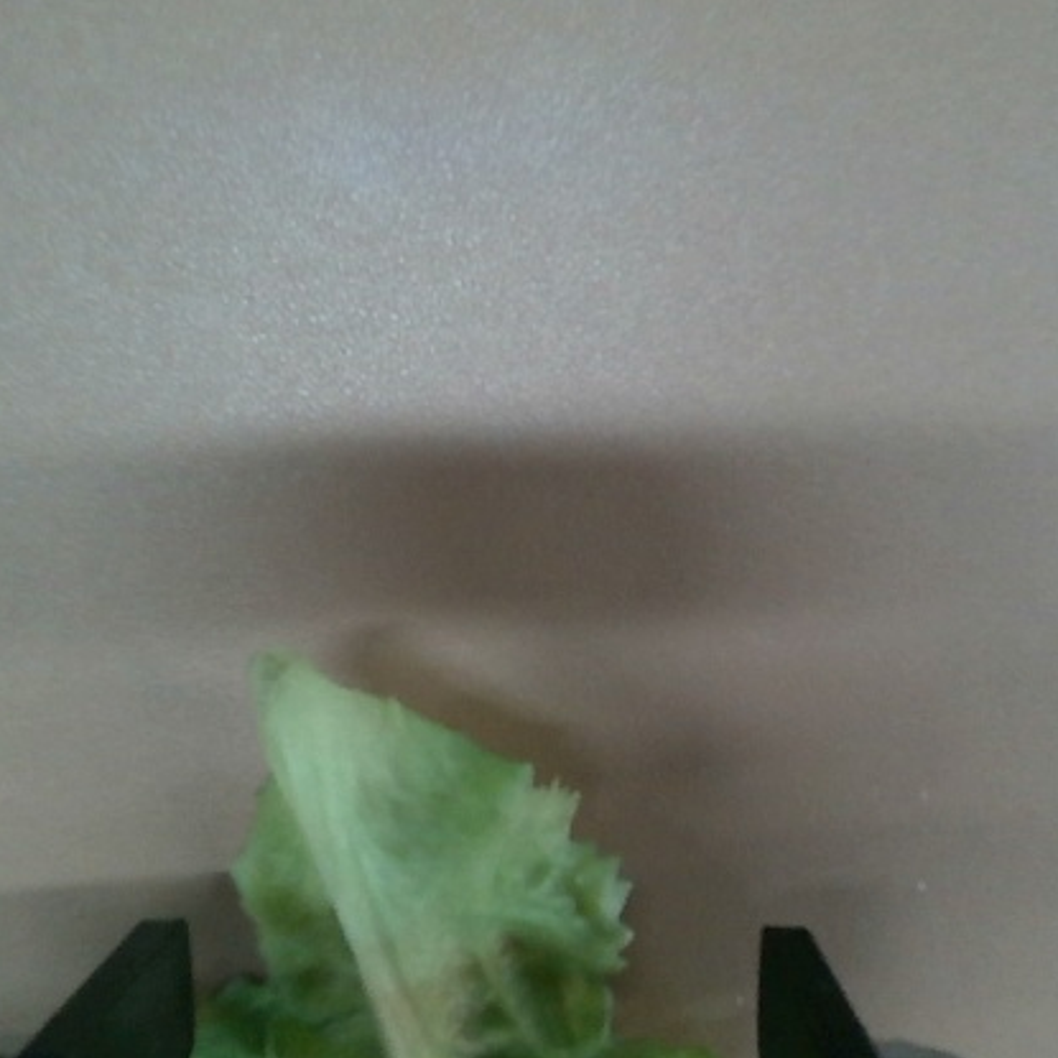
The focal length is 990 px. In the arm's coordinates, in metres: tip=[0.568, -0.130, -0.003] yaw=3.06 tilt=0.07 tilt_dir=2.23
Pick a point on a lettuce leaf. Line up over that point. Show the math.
Lettuce leaf: pixel (427, 1054)
Spot straight below the gripper: (483, 952)
Gap right in the image ≈ -0.009 m
Gap up in the image ≈ -0.006 m
Image right, in the arm's axes = (cos(yaw), sin(yaw)) = (cos(3.06), sin(3.06)) = (-0.997, 0.082)
Image up, in the arm's axes = (-sin(yaw), cos(yaw)) = (-0.082, -0.997)
Move = gap right * image right + gap up * image up = -0.009 * (-0.997, 0.082) + (-0.006) * (-0.082, -0.997) = (0.009, 0.005) m
Target = tip + move = (0.568, -0.130) + (0.009, 0.005) = (0.577, -0.125) m
Length of the move = sqrt(0.009^2 + 0.005^2) = 0.010 m
Lined up before moving (within 0.02 m)? 0.010 < 0.02, so yes
